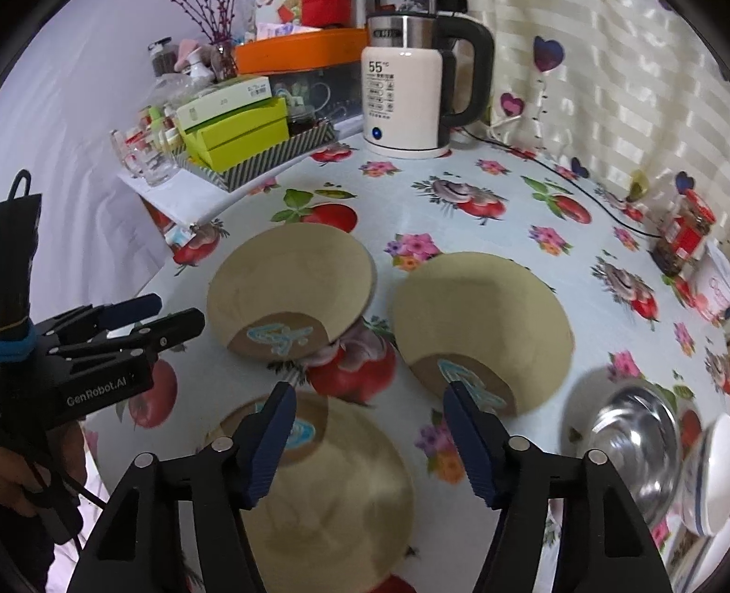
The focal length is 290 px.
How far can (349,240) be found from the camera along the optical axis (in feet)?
0.85

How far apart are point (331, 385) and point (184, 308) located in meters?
0.17

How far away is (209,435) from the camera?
0.17m

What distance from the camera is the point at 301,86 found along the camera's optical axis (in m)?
0.44

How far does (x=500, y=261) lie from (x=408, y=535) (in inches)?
9.01

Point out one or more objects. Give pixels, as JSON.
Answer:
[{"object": "steel bowl", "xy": [634, 443]}, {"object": "red jar", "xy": [684, 233]}, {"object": "white cup", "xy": [717, 279]}]

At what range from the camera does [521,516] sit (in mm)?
44

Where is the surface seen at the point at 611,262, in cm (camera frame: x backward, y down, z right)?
(-26.2, -4.8, 31.1)

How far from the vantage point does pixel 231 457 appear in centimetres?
6.7

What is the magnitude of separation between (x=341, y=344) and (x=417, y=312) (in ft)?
0.20

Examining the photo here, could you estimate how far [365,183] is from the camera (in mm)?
354

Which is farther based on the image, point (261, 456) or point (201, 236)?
point (201, 236)

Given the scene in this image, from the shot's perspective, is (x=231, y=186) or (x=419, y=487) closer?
(x=419, y=487)

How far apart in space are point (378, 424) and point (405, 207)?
0.24 metres

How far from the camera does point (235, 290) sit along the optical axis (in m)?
0.24

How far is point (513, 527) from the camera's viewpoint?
4.1cm

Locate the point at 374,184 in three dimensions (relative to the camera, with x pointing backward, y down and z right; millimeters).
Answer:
(-351, -145, 12)

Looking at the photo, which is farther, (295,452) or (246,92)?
(246,92)
